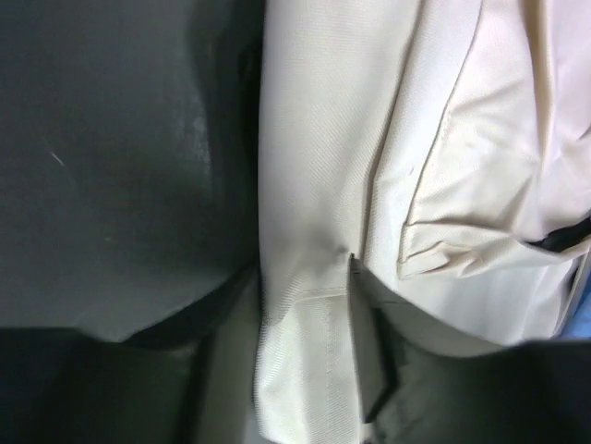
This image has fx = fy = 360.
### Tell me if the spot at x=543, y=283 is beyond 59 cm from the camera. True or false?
false

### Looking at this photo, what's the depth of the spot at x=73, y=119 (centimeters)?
approx. 9.6 cm

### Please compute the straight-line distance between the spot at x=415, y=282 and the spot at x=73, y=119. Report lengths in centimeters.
approx. 16.8 cm

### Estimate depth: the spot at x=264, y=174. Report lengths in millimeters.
approx. 128 mm

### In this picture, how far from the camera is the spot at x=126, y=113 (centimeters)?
approx. 10.3 cm

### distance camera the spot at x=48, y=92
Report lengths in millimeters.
approx. 91 mm

